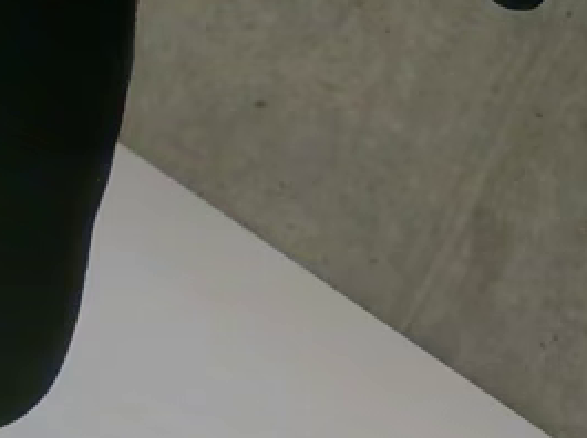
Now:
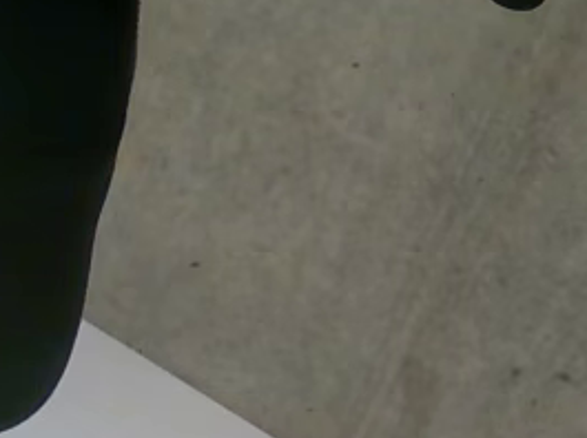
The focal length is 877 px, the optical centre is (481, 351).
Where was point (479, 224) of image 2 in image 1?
[565, 63]
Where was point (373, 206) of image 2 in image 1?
[451, 42]
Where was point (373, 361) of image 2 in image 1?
[442, 210]
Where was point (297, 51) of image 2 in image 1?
out of view
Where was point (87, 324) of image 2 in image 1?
[149, 165]
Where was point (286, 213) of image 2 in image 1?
[358, 49]
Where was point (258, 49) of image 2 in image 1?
out of view
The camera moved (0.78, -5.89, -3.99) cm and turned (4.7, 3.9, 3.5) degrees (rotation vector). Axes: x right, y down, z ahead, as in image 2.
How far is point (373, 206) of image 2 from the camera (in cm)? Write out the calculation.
Match in image 1: (451, 42)
Lens distortion: small
Without the rotation = (451, 42) rotated by (-4.7, -3.9, -3.5) degrees = (376, 123)
Parallax in y = 123 - 206 = -83 px
Pixels from centre = 123 - 351 = -228 px
Depth = (focal length * move down - pixels from centre * move ahead) / parallax = (877 * (-5.89) - (-228) * (-3.99)) / (-83) = (-5165.53 - 909.72) / (-83) = -6075.25 / (-83) = 73.2 cm
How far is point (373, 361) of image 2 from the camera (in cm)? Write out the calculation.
Match in image 1: (442, 210)
Lens distortion: small
Without the rotation = (442, 210) rotated by (-4.7, -3.9, -3.5) degrees = (376, 287)
Parallax in y = 287 - 361 = -74 px
Pixels from centre = 287 - 351 = -64 px
Depth = (focal length * move down - pixels from centre * move ahead) / parallax = (877 * (-5.89) - (-64) * (-3.99)) / (-74) = (-5165.53 - 255.36) / (-74) = -5420.89 / (-74) = 73.3 cm
